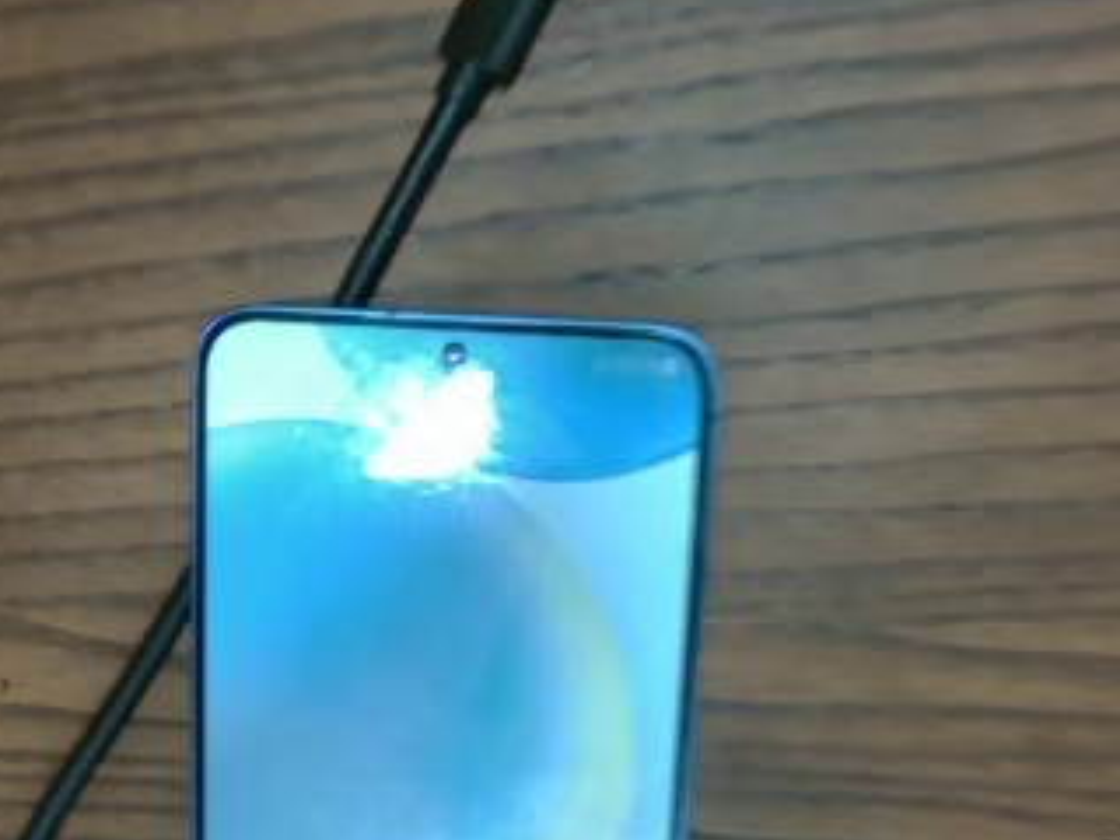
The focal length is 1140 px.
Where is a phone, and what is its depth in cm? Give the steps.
Location: (453, 460)
Opposite edges: (199, 731), (692, 733)
Apparent size = √((692 − 199)² + (733 − 731)²) = 493 px
True size ≈ 7.4 cm
Distance from the camera = focal length × true size / apparent size = 1140 × 7.4 / 493 = 17.1 cm
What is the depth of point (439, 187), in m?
0.17
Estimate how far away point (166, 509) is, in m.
0.18
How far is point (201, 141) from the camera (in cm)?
17.3
